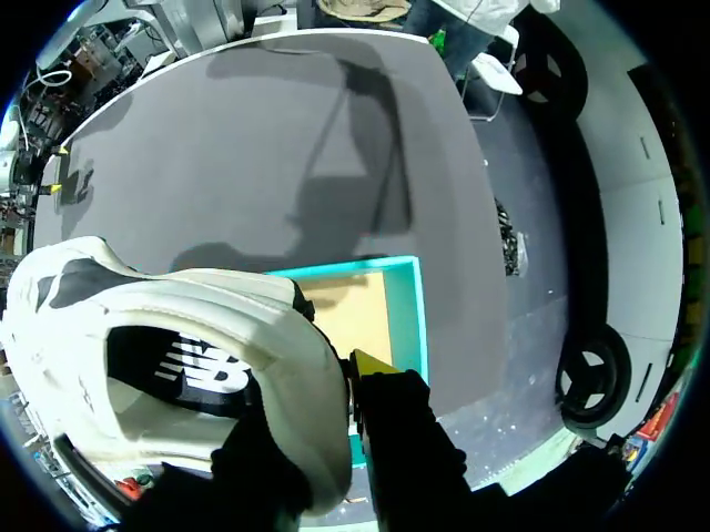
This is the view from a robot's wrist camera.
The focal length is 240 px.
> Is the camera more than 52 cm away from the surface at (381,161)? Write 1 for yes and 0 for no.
0
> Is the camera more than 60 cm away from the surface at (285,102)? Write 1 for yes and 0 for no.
0
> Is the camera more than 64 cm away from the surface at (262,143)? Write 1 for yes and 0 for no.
0
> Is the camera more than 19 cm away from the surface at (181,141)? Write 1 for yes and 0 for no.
1
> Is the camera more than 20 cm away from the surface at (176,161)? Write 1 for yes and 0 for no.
1
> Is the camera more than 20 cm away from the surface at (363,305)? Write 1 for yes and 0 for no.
1
